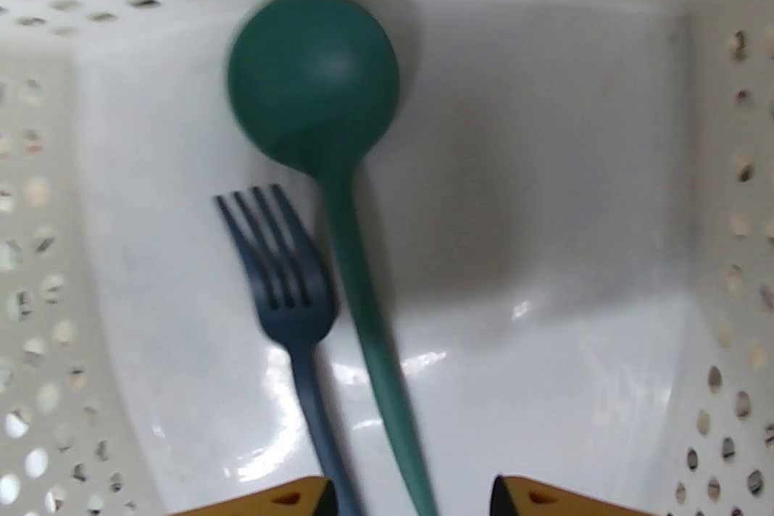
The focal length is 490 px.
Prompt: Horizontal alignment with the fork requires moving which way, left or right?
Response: left

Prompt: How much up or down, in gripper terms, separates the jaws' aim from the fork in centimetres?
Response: up 1.3

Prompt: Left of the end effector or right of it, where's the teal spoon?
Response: left

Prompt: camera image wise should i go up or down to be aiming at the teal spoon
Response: up

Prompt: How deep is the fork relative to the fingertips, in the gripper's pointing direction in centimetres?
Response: 4.7

